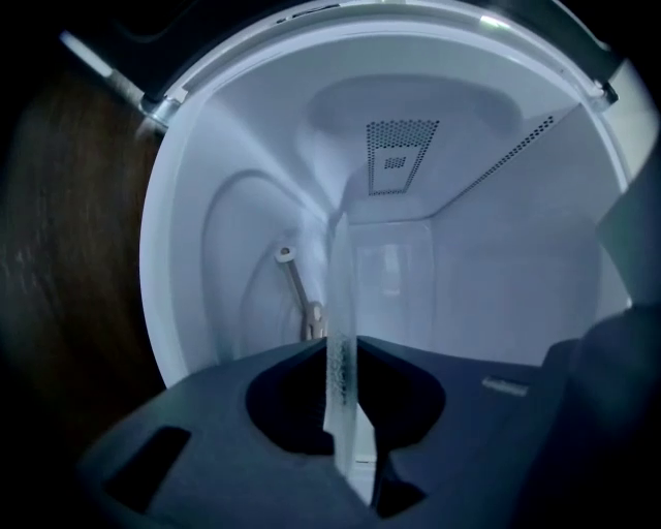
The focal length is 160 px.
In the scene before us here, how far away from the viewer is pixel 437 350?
9.61 inches

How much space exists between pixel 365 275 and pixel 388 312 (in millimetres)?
88

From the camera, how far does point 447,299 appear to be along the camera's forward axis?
0.228 m

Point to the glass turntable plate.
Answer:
(340,301)

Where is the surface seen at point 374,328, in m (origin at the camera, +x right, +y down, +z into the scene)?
(0.080, 0.132, 0.295)

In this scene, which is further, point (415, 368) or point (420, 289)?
point (420, 289)

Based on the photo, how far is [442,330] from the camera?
0.236 metres

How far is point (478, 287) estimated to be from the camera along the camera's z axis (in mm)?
160

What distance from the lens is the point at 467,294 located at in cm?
18.1

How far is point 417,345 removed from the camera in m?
0.278

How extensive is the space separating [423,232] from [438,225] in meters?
0.030

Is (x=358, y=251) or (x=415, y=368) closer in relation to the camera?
(x=415, y=368)

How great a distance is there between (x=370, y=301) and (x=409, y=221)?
170 millimetres

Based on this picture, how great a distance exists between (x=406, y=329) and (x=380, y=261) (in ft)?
0.480

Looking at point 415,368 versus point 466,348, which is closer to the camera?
point 415,368

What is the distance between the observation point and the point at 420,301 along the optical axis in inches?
10.78

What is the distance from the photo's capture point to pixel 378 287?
0.290 meters

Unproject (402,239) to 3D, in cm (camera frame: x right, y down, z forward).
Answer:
(12.7, -4.4, 27.6)
